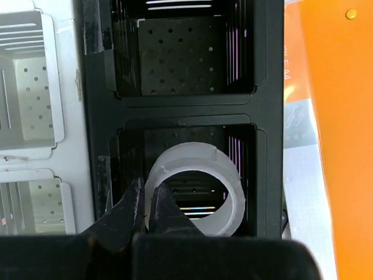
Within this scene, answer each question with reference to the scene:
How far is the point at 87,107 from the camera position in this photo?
0.514 feet

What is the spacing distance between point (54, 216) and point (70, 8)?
195mm

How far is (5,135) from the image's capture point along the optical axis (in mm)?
227

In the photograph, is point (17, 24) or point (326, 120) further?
point (326, 120)

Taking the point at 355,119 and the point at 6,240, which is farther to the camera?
the point at 355,119

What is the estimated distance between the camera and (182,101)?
0.512ft

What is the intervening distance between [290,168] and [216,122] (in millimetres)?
151

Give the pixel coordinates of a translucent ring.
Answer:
(231, 196)

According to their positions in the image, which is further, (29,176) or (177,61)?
(177,61)

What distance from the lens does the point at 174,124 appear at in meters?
0.16

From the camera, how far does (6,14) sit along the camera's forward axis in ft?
0.49

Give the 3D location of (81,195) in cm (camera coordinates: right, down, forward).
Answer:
(-6.1, 3.2, 15.9)

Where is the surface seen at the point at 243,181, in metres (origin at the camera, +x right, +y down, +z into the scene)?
(0.036, 0.026, 0.182)

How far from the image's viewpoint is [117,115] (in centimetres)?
15.5

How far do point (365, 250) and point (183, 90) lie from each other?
0.22 metres

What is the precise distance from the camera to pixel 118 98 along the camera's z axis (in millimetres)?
155

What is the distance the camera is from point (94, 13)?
15.0 cm

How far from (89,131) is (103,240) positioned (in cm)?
9.8
